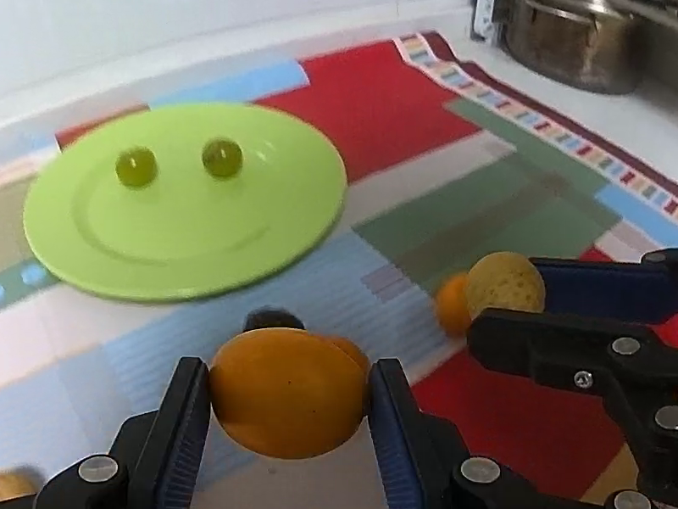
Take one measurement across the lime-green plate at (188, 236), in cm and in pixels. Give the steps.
Physical size ~ 21.0 cm
Edges: (26, 232), (344, 171)
Apparent size = sqrt((344 - 26)**2 + (232 - 171)**2) = 324 px
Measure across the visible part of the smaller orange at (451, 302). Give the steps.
Physical size ~ 3.0 cm
Edges: (450, 276), (454, 336)
Apparent size = sqrt((454 - 450)**2 + (336 - 276)**2) = 60 px
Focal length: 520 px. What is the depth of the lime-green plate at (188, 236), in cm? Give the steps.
Depth = focal length * physical size / apparent size = 520 * 21.0 / 324 = 33.7 cm
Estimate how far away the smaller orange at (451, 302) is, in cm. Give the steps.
Depth = focal length * physical size / apparent size = 520 * 3.0 / 60 = 26.0 cm
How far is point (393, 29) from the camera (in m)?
0.538
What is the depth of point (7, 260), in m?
0.305
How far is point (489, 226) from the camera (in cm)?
32.7
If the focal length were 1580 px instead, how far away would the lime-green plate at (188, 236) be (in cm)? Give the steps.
Depth = focal length * physical size / apparent size = 1580 * 21.0 / 324 = 102.4 cm
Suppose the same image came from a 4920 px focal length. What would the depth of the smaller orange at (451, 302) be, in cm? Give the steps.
Depth = focal length * physical size / apparent size = 4920 * 3.0 / 60 = 246.0 cm
